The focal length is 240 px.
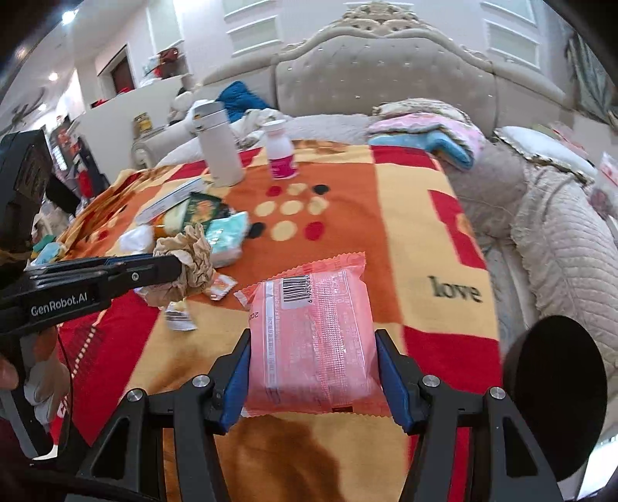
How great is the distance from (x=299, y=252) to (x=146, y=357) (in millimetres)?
204

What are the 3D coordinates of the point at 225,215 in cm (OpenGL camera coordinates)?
(-12.0, 8.2, -31.2)

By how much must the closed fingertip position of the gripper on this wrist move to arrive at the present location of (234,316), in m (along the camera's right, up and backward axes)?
(-0.074, -0.004, -0.087)

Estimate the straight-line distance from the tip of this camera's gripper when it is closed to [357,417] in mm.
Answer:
67

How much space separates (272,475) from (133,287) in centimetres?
15.2

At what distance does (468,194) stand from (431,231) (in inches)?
32.72

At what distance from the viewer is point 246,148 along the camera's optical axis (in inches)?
45.80

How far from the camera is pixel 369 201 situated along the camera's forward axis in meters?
0.30

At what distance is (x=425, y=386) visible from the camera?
0.227ft

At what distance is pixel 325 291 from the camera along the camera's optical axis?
116 mm

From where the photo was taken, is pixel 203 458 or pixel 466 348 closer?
pixel 203 458

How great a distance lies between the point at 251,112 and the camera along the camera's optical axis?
45.46 inches

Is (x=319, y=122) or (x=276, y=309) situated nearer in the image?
(x=276, y=309)

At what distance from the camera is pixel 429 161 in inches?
15.89

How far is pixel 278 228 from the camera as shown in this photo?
0.986 ft

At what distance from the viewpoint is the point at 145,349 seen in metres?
0.20

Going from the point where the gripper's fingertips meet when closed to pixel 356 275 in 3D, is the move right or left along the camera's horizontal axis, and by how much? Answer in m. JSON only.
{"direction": "right", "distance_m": 0.023}

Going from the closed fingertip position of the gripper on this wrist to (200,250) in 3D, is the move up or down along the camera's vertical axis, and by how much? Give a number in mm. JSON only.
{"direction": "up", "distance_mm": 54}

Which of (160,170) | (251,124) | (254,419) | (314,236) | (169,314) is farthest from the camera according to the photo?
(251,124)

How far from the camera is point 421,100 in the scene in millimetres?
815

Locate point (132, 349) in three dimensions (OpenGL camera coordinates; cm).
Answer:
(-19.9, -8.4, -20.1)

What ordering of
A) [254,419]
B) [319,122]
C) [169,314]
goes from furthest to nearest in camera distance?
[319,122], [169,314], [254,419]

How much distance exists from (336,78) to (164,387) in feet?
5.37

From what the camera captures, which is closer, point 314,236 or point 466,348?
point 466,348

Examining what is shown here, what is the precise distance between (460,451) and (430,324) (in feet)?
0.36

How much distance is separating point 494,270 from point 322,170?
867 mm

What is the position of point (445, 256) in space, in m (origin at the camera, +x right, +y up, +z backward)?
(0.144, 0.019, -0.227)
